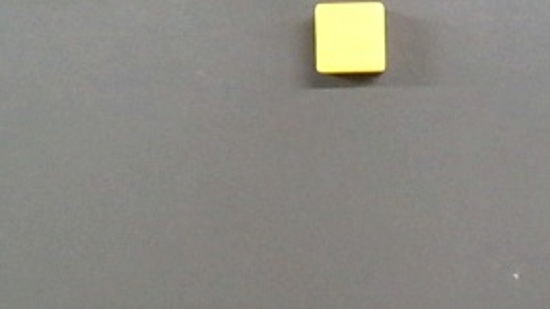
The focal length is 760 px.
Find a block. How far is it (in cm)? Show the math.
Pixel: (352, 35)
Opposite edges: (313, 38), (387, 38)
Span in the image = 387 - 313 = 74 px
Actual span ≈ 5.3 cm
Distance = focal length * actual span / span in the image = 760 * 5.3 / 74 = 54.4 cm
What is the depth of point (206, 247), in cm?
61.4
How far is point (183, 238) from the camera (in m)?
0.614
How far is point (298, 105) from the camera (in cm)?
60.1
